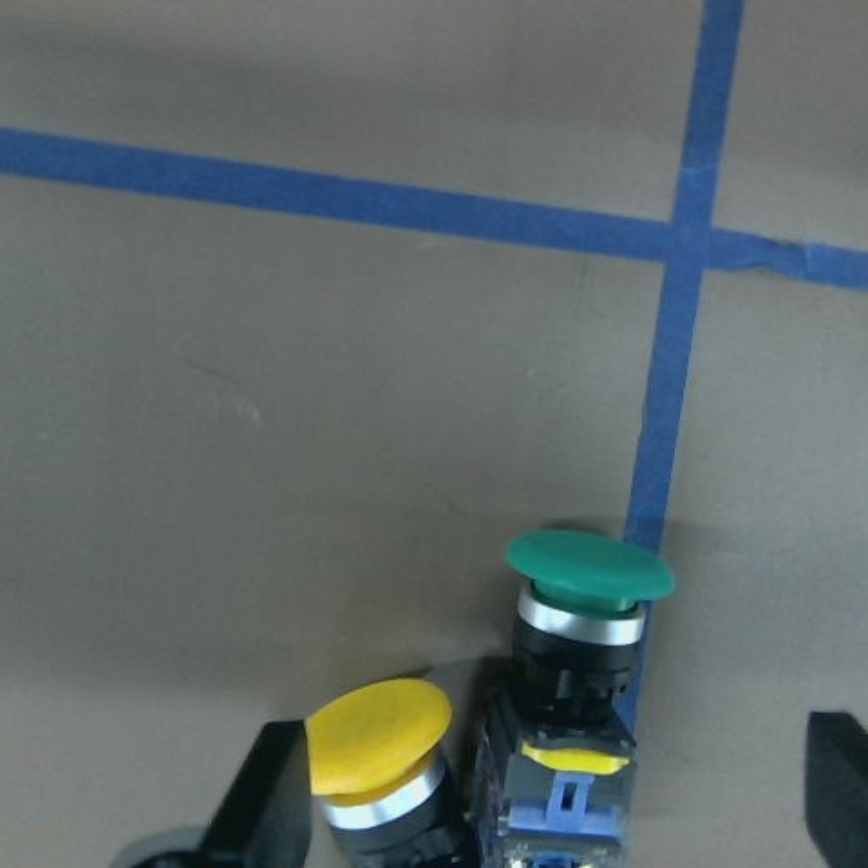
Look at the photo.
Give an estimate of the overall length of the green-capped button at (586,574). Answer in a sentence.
From one end to the other, the green-capped button at (586,574) is roughly 3.7 centimeters.
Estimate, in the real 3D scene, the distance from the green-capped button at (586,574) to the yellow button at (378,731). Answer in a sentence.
The distance separating the green-capped button at (586,574) and the yellow button at (378,731) is roughly 5.7 centimeters.
